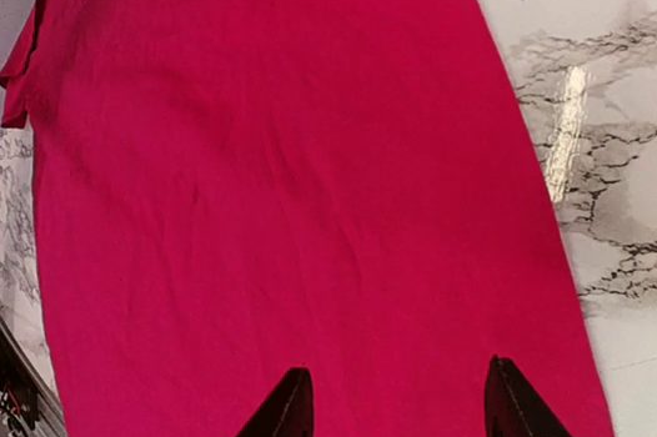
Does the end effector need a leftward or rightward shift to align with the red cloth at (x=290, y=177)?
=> left
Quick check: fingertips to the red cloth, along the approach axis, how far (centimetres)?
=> 13.0cm
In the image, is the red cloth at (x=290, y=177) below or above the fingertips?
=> above
